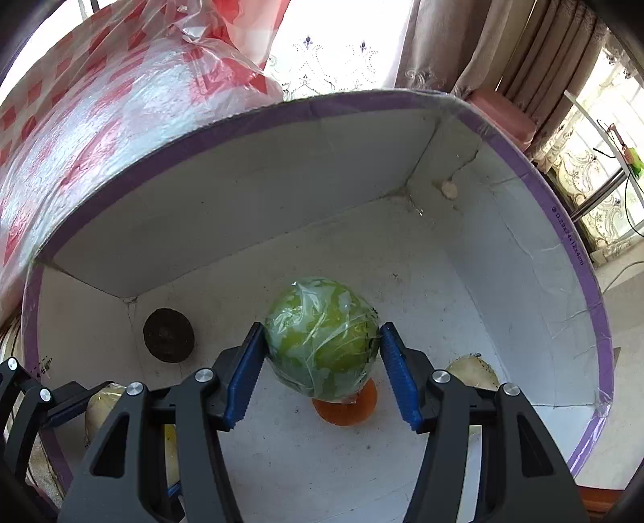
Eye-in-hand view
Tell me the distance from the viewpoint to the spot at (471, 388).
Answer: 0.070 meters.
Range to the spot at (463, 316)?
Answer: I'd estimate 0.182 meters.
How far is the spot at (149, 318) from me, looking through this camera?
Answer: Looks like 0.145 meters.
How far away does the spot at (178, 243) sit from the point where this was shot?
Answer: About 0.150 meters from the camera.
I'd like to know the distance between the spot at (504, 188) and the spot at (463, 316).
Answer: That's roughly 0.110 meters.
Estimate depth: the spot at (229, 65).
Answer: 0.120 meters, roughly.
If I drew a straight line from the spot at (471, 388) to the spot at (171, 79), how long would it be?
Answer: Close to 0.265 meters.
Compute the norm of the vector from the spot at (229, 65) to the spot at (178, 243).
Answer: Straight line: 0.131 meters.
